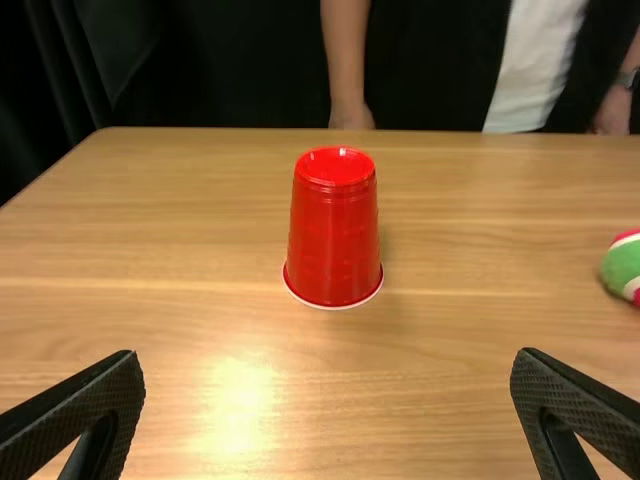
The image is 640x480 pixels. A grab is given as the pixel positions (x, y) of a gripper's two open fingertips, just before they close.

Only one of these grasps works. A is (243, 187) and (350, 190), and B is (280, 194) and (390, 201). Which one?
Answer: B

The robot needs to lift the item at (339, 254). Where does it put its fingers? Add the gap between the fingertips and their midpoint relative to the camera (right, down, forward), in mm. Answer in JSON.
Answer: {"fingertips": [[277, 203], [390, 205]], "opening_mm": 90, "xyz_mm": [8, -27, 310]}

